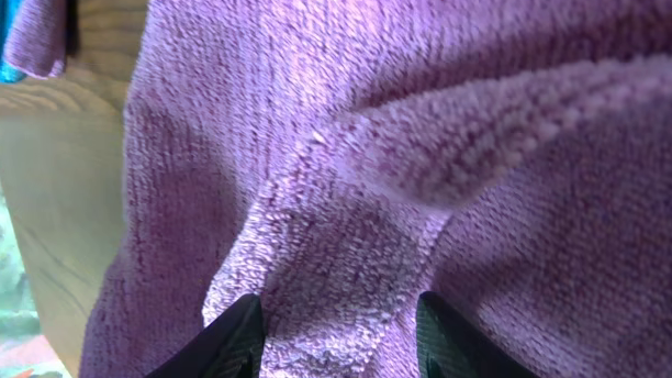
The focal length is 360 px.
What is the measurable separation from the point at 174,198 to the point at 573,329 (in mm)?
142

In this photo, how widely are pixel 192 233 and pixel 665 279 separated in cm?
15.2

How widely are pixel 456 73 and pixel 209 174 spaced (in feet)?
0.350

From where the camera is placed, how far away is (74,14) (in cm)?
23.8

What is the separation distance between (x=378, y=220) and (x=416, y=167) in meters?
0.020

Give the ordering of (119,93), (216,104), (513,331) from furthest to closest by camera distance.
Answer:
(119,93) > (216,104) > (513,331)

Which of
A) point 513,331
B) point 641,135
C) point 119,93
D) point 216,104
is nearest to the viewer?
point 641,135

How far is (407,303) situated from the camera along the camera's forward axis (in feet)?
0.338

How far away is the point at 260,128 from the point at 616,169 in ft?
0.346

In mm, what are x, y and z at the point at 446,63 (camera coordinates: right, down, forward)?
(27, -31, 88)

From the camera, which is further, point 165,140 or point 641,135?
point 165,140

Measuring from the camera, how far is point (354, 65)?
0.104 metres

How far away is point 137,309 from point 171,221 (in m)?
0.040

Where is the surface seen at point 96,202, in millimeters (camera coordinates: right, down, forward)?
(-203, 12, 298)

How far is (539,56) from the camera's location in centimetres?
7.5

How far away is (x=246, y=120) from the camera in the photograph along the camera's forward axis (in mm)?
134

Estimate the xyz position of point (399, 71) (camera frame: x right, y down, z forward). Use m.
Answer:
(0.017, -0.032, 0.098)

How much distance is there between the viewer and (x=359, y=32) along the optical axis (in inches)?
3.96

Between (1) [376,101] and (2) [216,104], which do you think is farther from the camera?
(2) [216,104]

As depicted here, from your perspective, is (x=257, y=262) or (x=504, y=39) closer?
(x=504, y=39)

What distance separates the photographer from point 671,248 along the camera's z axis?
6.9 centimetres

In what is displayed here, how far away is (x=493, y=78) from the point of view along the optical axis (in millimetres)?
81

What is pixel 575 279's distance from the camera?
78mm
